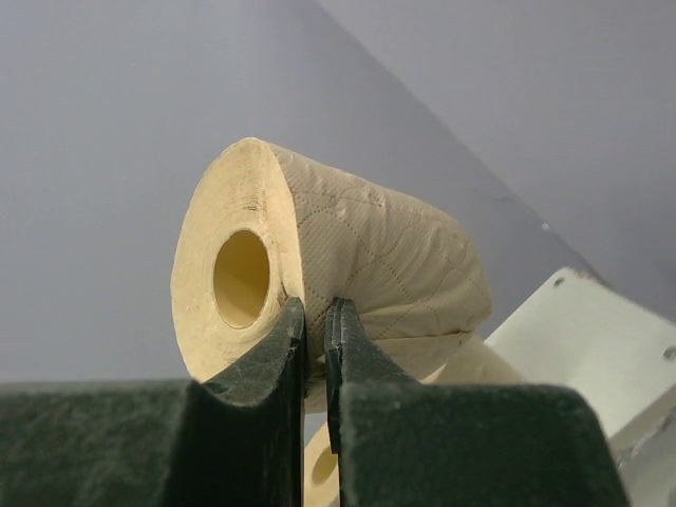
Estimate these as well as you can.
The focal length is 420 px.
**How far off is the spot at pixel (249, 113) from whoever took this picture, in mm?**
around 574mm

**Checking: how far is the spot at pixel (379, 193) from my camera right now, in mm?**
around 172mm

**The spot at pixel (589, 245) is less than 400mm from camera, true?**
no

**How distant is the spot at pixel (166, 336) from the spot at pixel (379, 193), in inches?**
around 19.5in

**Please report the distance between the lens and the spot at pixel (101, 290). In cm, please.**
around 55.7cm

